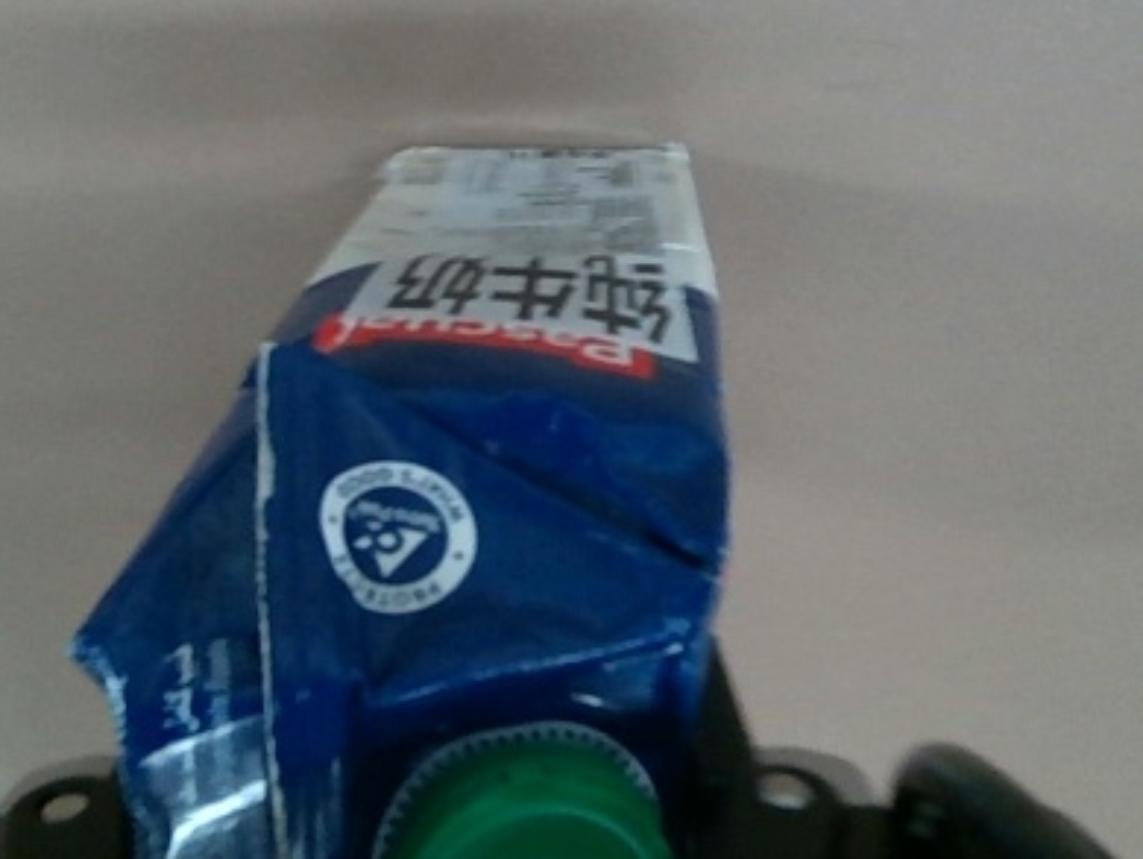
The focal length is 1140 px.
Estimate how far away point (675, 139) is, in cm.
28.9
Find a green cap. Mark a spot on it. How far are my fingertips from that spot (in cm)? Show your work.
Where the fingertips would meet: pixel (454, 681), depth ≈ 16.4 cm
Green cap: pixel (526, 857), depth ≈ 11.0 cm
Ahead = object depth − fingertip depth = 11.0 − 16.4 = -5.4 cm
Right of the fingertips ≈ 1.1 cm
Down from the fingertips ≈ -0.2 cm
Straight-line distance = √(ahead² + right² + down²) = √((-5.4)² + 1.1² + (-0.2)²) = 5.5 cm
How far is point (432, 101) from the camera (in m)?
0.290
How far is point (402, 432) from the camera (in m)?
0.131
